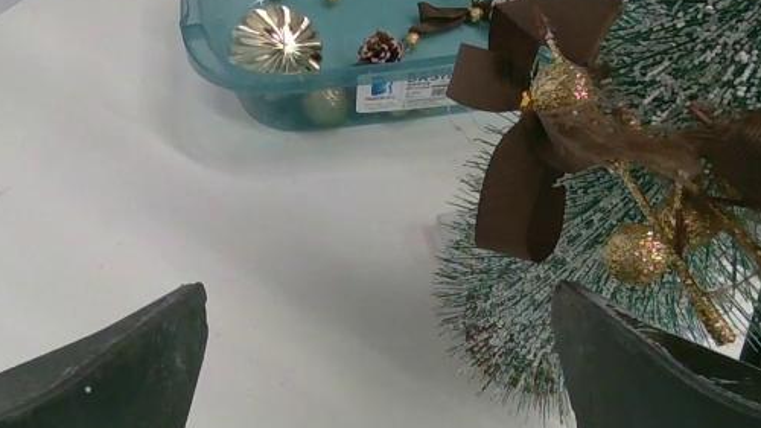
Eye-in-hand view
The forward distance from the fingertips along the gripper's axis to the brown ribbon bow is three centimetres.
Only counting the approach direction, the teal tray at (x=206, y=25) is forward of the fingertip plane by thirty-four centimetres.
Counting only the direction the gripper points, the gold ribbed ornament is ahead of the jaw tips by thirty-three centimetres.
